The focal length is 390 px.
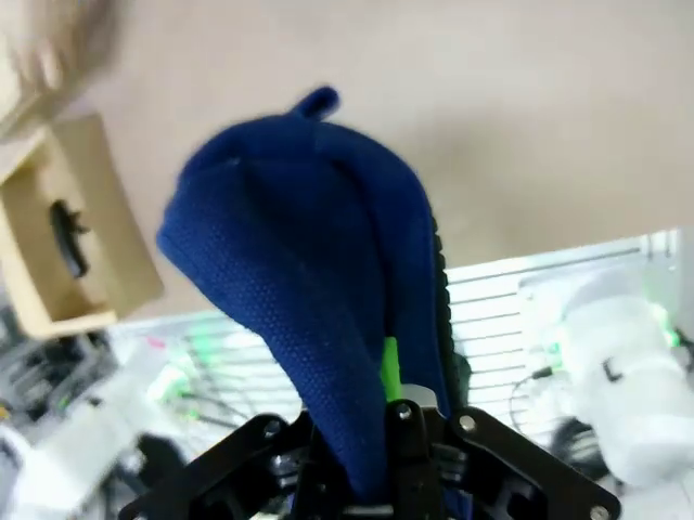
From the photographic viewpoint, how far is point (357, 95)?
31.4cm

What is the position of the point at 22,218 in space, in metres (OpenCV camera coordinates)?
(-0.461, -0.071, 0.423)

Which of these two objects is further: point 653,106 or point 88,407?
point 88,407

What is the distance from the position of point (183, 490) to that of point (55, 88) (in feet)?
1.497

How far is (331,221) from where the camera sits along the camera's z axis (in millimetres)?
112

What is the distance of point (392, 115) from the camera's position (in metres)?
0.313

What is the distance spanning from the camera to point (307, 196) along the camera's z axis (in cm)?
10.7

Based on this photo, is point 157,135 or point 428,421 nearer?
point 428,421

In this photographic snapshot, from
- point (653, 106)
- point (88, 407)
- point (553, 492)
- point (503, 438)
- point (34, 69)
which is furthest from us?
point (88, 407)

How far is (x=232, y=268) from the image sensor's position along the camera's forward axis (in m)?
0.083

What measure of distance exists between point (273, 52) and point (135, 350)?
67.8 cm

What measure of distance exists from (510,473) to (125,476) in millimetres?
2322

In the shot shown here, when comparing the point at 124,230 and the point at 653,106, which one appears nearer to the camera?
the point at 653,106

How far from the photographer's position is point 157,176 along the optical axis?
401 mm

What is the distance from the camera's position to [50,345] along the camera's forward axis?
2027 millimetres

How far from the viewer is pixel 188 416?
2.319 feet

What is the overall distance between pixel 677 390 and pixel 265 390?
2.085 ft

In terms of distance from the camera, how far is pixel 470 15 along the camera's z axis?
26.1 centimetres

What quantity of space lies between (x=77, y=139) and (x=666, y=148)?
58.4 cm

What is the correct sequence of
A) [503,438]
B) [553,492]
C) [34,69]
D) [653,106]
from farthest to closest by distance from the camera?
1. [34,69]
2. [653,106]
3. [503,438]
4. [553,492]

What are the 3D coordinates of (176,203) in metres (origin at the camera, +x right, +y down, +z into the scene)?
(-0.040, -0.015, 0.086)

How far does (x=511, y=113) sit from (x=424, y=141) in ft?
0.254

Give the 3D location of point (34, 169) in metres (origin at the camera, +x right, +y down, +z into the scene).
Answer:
(-0.462, -0.146, 0.440)
